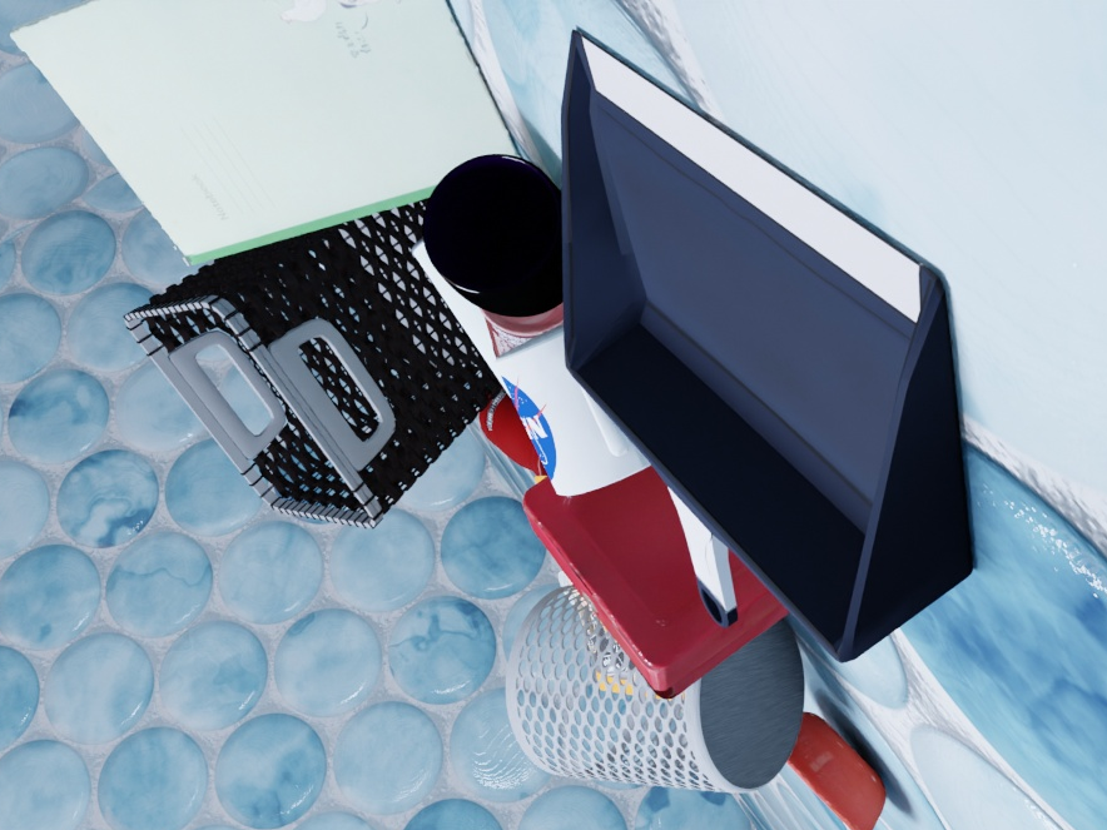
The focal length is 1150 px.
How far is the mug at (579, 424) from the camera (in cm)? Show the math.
Endpoints: (531, 339), (607, 485)
Real span: about 9.7 cm
Span in pixels = sqrt((607 - 531)^2 + (485 - 339)^2) = 165 px
Distance from the camera = focal length * real span / span in pixels = 1150 * 9.7 / 165 = 67.6 cm
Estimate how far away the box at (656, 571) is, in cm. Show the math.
Endpoints: (545, 480), (698, 680)
Real span: about 16.5 cm
Span in pixels = sqrt((698 - 545)^2 + (680 - 480)^2) = 252 px
Distance from the camera = focal length * real span / span in pixels = 1150 * 16.5 / 252 = 75.3 cm
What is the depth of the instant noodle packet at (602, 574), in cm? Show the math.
Endpoints: (539, 482), (686, 685)
Real span: about 22.2 cm
Span in pixels = sqrt((686 - 539)^2 + (685 - 482)^2) = 251 px
Distance from the camera = focal length * real span / span in pixels = 1150 * 22.2 / 251 = 101.7 cm
